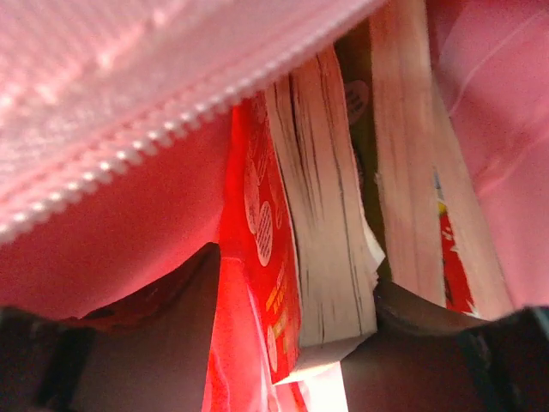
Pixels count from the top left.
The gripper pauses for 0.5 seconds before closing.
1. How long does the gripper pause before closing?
0.5 seconds
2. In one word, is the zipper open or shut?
Open
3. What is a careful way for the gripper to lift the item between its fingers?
Grip it firmly without bending pages
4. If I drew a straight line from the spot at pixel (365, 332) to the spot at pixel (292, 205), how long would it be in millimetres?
Close to 36 millimetres.
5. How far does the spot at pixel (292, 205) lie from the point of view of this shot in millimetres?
Roughly 85 millimetres.
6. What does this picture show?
A gripper's dark fingers reach toward thick books, one with a red cover, inside a pink zippered bag.
